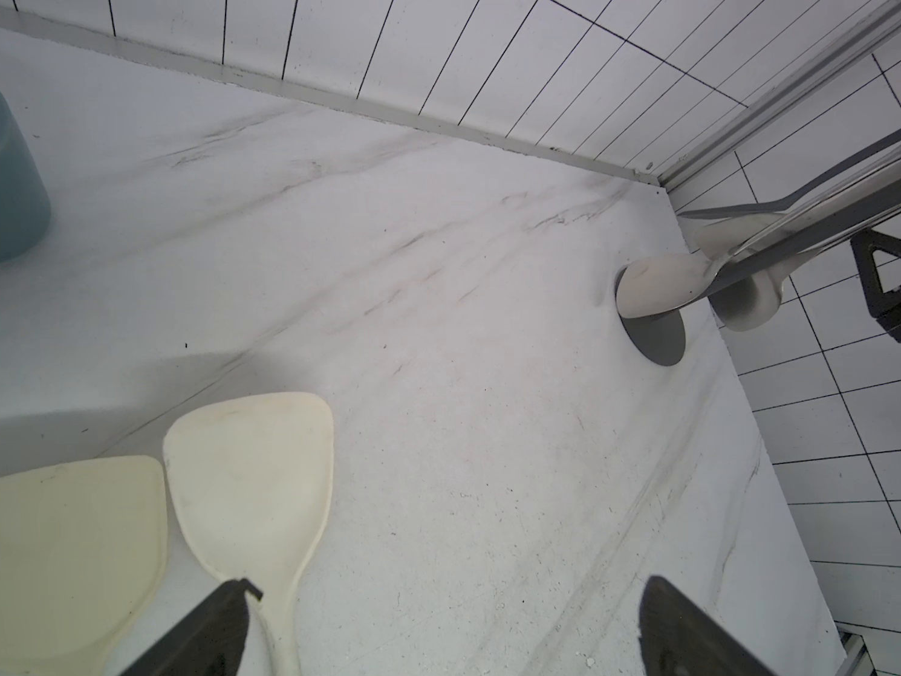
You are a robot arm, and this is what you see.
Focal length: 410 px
**How far past the fingertips, in the pointing direction, is the white spatula at pixel x=248, y=451?**
12.5 centimeters

**In this wrist-cam shot, is the white spatula at pixel x=248, y=451 on the left or the right side of the fingers?**
Left

